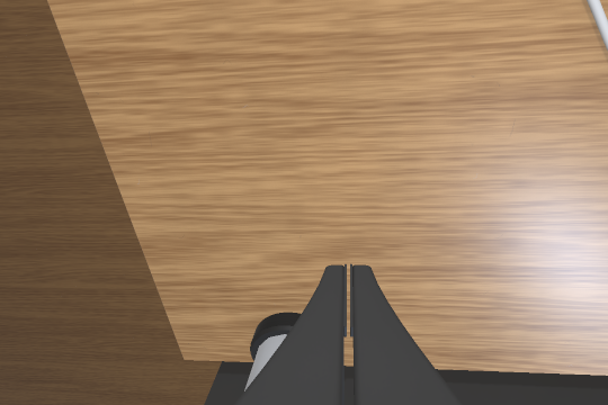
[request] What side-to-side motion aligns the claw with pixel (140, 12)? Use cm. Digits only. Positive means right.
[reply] -15.1
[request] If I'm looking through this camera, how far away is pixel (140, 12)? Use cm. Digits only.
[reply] 28.0
